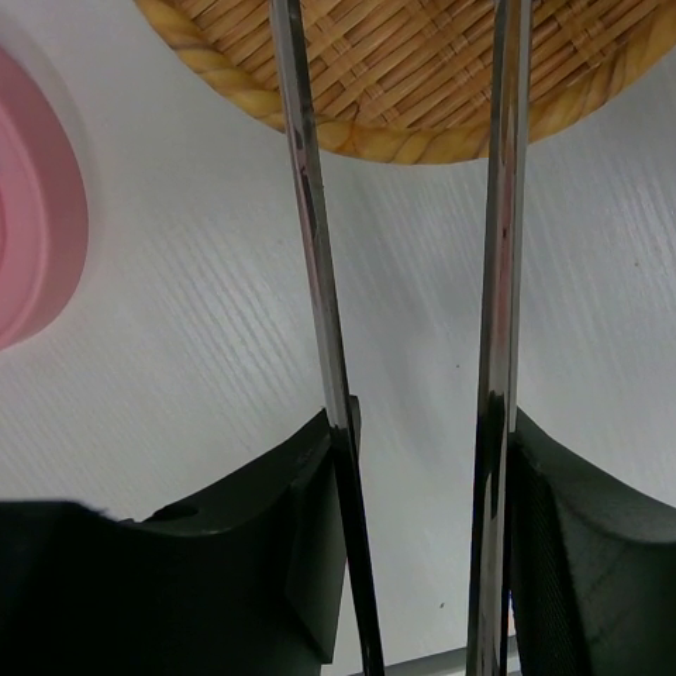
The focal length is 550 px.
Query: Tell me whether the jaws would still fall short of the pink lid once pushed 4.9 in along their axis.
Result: no
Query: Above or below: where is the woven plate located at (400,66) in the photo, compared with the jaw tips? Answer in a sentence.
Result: In the photo, the woven plate located at (400,66) is above the jaw tips.
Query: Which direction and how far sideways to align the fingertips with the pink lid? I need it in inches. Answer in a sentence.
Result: The lateral shift required before the jaws line up with the pink lid is 4.9 in to the left.
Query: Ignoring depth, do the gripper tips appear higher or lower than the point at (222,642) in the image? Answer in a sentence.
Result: In the image, the gripper tips appear higher than the point at (222,642).
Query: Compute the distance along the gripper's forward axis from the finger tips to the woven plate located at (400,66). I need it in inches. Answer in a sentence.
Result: Along the gripper's pointing direction, the woven plate lies ahead of the fingertips by 2.9 in.
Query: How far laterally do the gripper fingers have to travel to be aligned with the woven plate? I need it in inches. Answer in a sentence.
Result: In the left-right direction, the woven plate is displaced from the claw by 0.3 in to the left.
